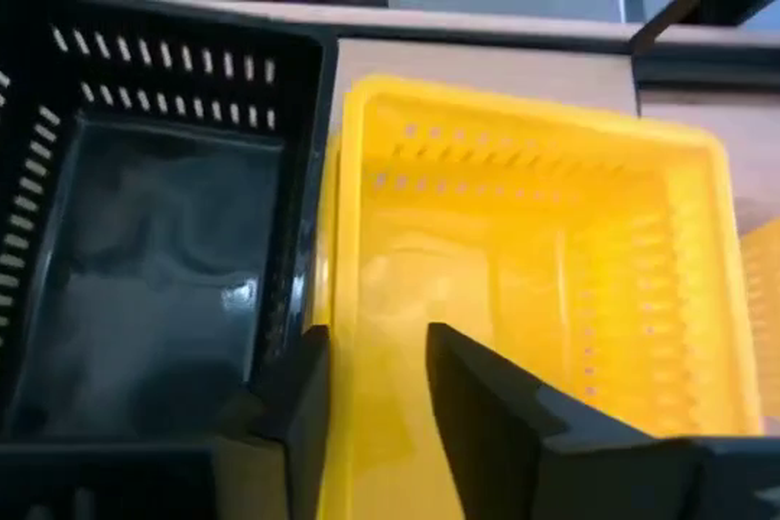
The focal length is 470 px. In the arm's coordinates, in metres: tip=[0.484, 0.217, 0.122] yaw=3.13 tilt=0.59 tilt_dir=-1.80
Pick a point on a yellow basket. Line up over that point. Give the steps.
Yellow basket: pixel (769, 240)
Going straight down, the gripper lands at: (336, 356)
Gap right in the image: about 0.222 m
Gap up in the image: about 0.057 m
Image right, in the arm's axes = (cos(yaw), sin(yaw)) = (cos(3.13), sin(3.13)) = (-1.000, 0.012)
Image up, in the arm's axes = (-sin(yaw), cos(yaw)) = (-0.012, -1.000)
Move = gap right * image right + gap up * image up = 0.222 * (-1.000, 0.012) + 0.057 * (-0.012, -1.000) = (-0.223, -0.054) m
Target = tip + move = (0.484, 0.217) + (-0.223, -0.054) = (0.261, 0.163) m
Length of the move = sqrt((-0.223)^2 + (-0.054)^2) = 0.229 m
Lined up to begin with (within 0.02 m)? 0.229 >= 0.02, so no
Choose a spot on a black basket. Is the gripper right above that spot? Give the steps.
Black basket: pixel (94, 223)
Going straight down, the gripper lands at: (336, 356)
Gap right in the image: about -0.095 m
Gap up in the image: about 0.051 m
Image right, in the arm's axes = (cos(yaw), sin(yaw)) = (cos(3.13), sin(3.13)) = (-1.000, 0.012)
Image up, in the arm's axes = (-sin(yaw), cos(yaw)) = (-0.012, -1.000)
Move = gap right * image right + gap up * image up = -0.095 * (-1.000, 0.012) + 0.051 * (-0.012, -1.000) = (0.094, -0.052) m
Target = tip + move = (0.484, 0.217) + (0.094, -0.052) = (0.578, 0.165) m
Length of the move = sqrt(0.094^2 + (-0.052)^2) = 0.107 m
Lined up (within 0.02 m)? 0.107 >= 0.02, so no
